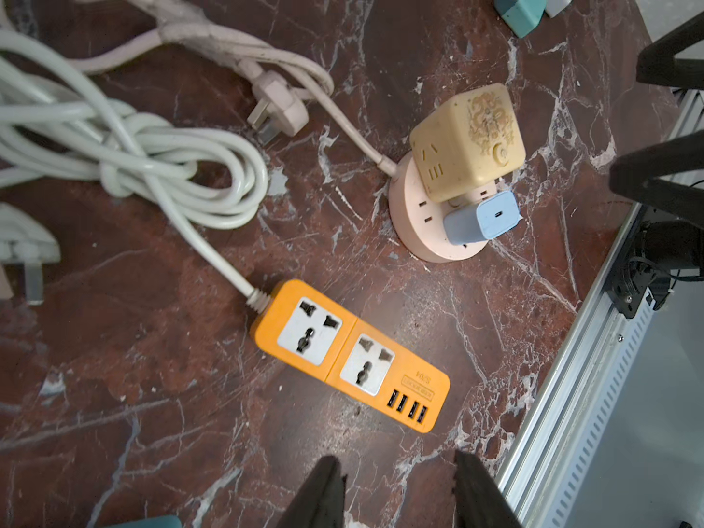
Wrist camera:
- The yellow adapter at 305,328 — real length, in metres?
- The real-world length of the yellow adapter at 305,328 comes to approximately 0.156 m.
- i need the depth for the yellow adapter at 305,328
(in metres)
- The estimated depth of the yellow adapter at 305,328 from the camera is 0.220 m.
